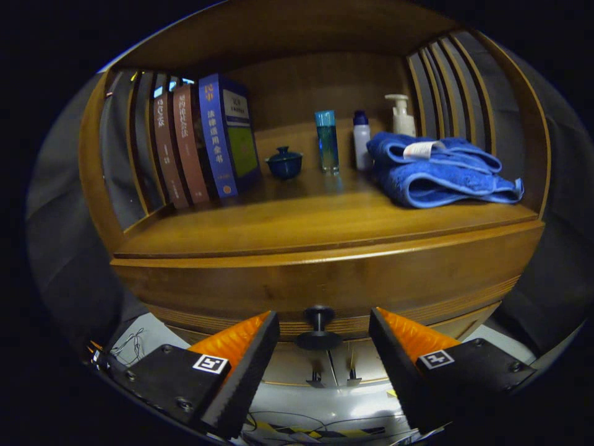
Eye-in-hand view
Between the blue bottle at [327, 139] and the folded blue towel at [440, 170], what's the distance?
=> 0.237 m
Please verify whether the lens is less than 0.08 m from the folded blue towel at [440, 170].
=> no
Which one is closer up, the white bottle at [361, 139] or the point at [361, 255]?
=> the point at [361, 255]
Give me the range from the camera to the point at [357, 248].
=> 0.134 m
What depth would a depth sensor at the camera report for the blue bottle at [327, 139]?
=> 0.344 m
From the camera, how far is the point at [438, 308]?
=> 0.144 m
